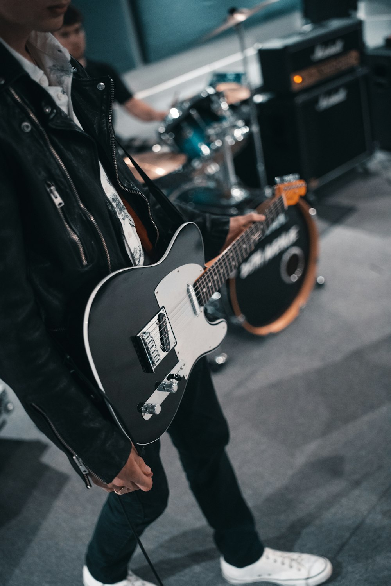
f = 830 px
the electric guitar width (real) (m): 0.31
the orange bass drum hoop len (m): 0.56
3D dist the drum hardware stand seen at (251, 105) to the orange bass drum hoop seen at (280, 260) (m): 0.84
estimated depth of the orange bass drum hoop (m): 3.33
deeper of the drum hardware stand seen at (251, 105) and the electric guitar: drum hardware stand
